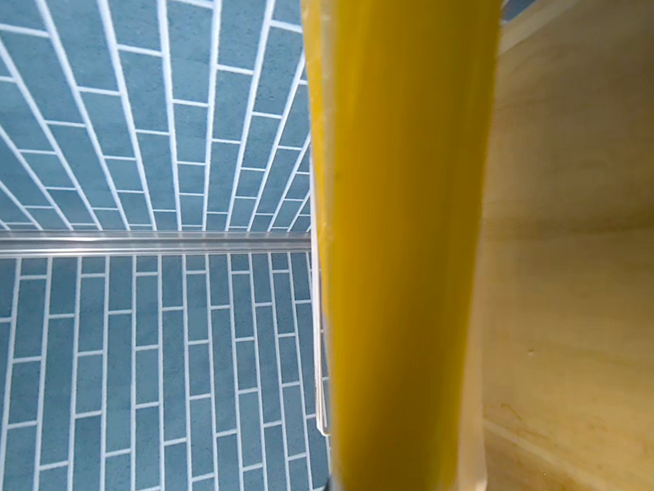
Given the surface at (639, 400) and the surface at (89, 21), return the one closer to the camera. The surface at (639, 400).
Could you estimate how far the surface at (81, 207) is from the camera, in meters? 0.629 metres.
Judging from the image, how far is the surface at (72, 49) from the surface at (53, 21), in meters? 0.028 metres.
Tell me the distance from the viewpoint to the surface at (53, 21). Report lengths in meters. 0.338 metres.
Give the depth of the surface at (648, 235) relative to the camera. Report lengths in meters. 0.095 metres.
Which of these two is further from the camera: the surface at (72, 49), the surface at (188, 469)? The surface at (188, 469).
